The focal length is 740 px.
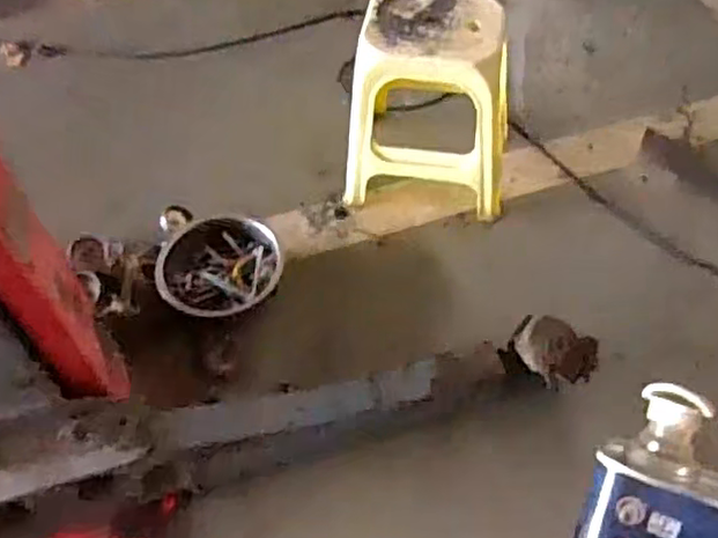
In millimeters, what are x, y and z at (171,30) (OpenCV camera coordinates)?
(-597, -767, 2425)

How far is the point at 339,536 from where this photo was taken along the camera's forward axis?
1388 mm

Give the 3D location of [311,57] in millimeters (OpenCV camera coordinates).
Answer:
(-158, -720, 2524)

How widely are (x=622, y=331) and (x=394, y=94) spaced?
0.898m

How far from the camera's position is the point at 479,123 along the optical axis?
1595 mm

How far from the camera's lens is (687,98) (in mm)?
2016

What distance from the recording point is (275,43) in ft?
8.192

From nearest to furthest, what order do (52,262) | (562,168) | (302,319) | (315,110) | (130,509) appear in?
1. (52,262)
2. (130,509)
3. (302,319)
4. (562,168)
5. (315,110)

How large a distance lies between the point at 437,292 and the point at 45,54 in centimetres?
143.9

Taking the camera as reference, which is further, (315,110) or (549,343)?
(315,110)

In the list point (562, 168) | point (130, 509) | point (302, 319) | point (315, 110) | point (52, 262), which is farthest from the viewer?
point (315, 110)

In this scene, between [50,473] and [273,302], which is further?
[273,302]

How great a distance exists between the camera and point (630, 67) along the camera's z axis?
2.110 m

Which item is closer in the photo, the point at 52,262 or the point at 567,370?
the point at 52,262

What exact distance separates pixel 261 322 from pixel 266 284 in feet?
0.280

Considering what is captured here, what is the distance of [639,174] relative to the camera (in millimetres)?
1963

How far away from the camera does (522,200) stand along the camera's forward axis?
1.790m

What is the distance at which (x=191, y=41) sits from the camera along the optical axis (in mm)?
2458

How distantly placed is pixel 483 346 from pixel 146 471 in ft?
2.232

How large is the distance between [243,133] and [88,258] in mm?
1025

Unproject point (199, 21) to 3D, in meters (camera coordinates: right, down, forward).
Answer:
(-0.516, -0.808, 2.451)

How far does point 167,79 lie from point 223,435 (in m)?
1.434

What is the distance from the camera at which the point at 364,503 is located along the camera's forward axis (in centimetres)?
140.2
